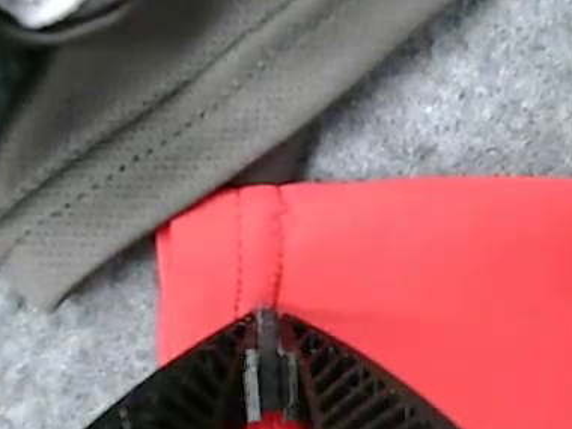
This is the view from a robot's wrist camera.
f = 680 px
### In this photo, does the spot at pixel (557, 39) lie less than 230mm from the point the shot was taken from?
Yep.

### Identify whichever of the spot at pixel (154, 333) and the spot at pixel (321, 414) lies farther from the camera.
spot at pixel (154, 333)

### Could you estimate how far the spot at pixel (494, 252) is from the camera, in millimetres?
126

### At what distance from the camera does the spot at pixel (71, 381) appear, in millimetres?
130

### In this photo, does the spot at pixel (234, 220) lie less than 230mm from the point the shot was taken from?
Yep.

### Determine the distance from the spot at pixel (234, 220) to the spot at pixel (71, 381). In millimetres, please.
44

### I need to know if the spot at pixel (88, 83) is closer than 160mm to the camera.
Yep.

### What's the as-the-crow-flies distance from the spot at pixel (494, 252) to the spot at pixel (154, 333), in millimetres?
66

